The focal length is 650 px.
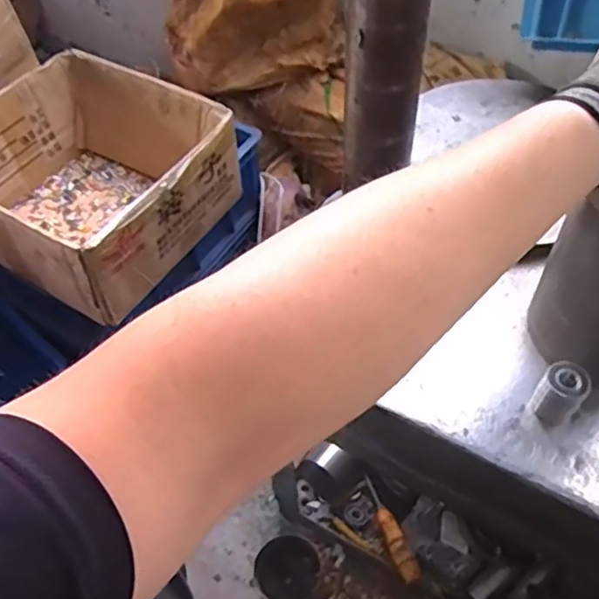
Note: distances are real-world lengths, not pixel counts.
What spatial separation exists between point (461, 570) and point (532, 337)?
41.0 cm

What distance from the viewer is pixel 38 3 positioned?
1664 millimetres

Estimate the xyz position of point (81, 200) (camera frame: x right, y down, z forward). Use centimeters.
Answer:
(-31.6, -14.3, 94.3)

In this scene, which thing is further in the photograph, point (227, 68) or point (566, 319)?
point (227, 68)

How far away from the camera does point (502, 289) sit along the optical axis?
24.95 inches

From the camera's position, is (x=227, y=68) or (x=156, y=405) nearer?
(x=156, y=405)

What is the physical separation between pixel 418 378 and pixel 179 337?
1.249ft

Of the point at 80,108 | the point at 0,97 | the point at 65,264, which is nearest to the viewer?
the point at 65,264

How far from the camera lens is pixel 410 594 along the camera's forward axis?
872mm

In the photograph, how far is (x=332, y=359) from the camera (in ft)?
0.842

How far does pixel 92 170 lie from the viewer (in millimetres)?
983

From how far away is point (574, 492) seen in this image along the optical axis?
510mm

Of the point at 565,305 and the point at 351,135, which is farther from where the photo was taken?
the point at 351,135

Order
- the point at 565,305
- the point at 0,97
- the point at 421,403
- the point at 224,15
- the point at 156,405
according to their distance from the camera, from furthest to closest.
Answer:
the point at 224,15 → the point at 0,97 → the point at 421,403 → the point at 565,305 → the point at 156,405

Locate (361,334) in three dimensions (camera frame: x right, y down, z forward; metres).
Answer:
(0.025, 0.014, 0.261)

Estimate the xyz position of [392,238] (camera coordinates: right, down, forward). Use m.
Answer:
(0.039, -0.026, 0.278)

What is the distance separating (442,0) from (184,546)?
1.123 metres

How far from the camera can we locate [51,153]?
3.176ft

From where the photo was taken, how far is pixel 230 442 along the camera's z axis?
0.249 meters

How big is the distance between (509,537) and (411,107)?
404 millimetres

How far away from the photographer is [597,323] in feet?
1.600

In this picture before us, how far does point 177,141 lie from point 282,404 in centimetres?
72.5

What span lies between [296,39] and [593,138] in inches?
36.11
